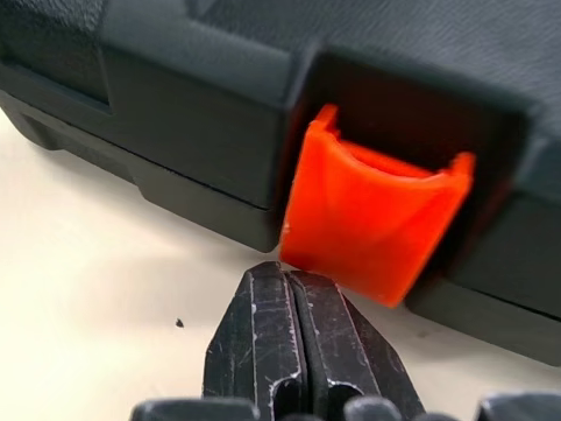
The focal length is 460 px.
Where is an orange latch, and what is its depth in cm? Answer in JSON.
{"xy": [369, 216], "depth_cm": 7.2}
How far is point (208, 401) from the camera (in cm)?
4.9
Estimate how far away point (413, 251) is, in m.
0.075
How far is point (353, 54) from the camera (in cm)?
6.5
